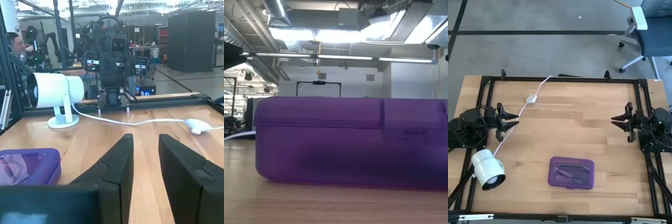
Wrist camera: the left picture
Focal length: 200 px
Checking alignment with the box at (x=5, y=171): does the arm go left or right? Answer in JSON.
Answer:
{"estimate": "left"}
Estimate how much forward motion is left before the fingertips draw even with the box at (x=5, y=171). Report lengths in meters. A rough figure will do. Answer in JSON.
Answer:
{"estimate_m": 0.19}
